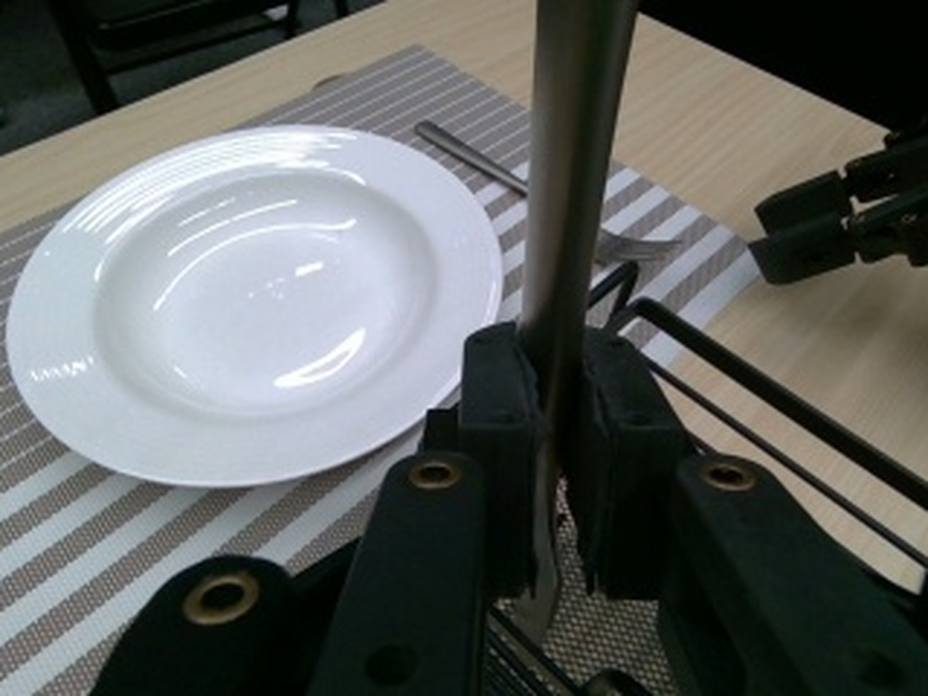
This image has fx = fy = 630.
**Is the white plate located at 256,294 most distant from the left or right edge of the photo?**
Right.

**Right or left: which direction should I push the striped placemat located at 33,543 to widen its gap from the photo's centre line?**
Left.

